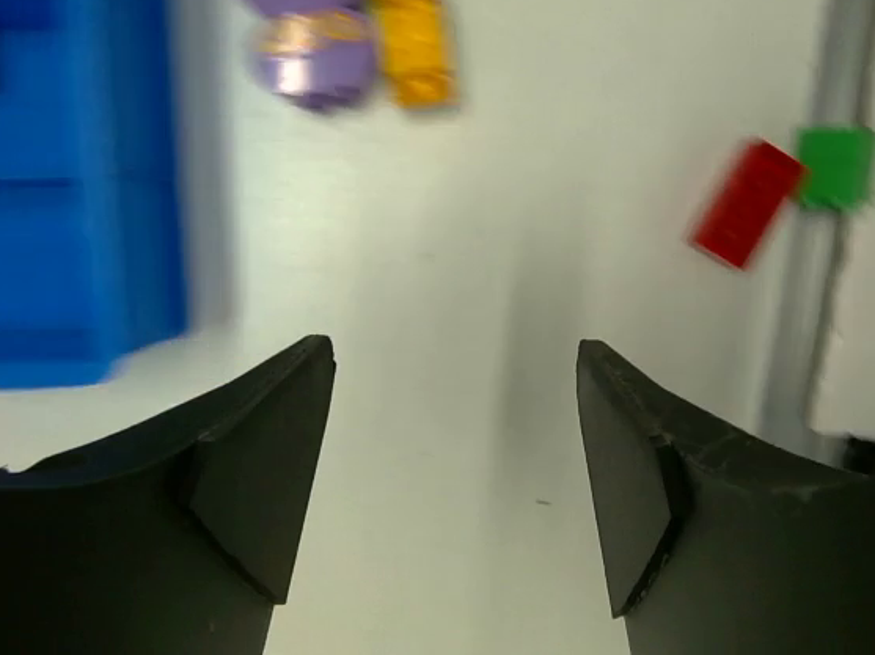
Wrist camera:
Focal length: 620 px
- Pushing the green square brick at 839,156 from its left side in the image, would it travel toward the edge or the middle of the photo?
- the edge
- Would pulling the blue tray at 43,266 to the left bring it closer to the centre of the photo?
- no
- If you stood in front of the camera looking at it, would the green square brick at 839,156 be on your right?
- no
- Which side should I shove the blue tray at 43,266 from, right or left, so it slides out of the frame across the closer side edge?
- right
